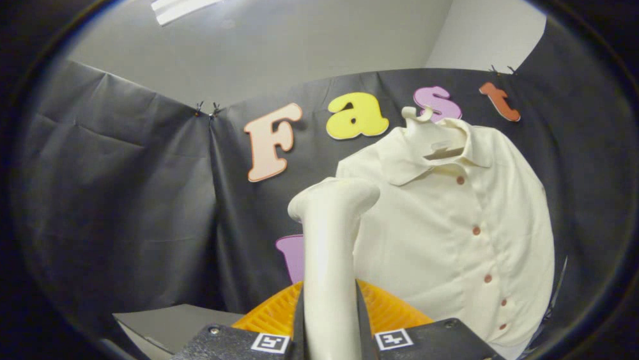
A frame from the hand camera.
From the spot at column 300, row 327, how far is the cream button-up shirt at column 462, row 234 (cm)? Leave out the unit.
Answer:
29.1
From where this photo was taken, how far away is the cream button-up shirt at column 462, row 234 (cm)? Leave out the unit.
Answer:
25.6
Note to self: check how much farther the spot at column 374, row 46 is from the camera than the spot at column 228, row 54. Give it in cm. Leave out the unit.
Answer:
23.7
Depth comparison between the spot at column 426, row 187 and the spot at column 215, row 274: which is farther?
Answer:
spot at column 215, row 274
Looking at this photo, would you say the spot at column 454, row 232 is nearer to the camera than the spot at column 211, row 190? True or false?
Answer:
true
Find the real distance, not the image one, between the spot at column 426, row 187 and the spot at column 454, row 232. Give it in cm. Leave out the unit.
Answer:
9.3
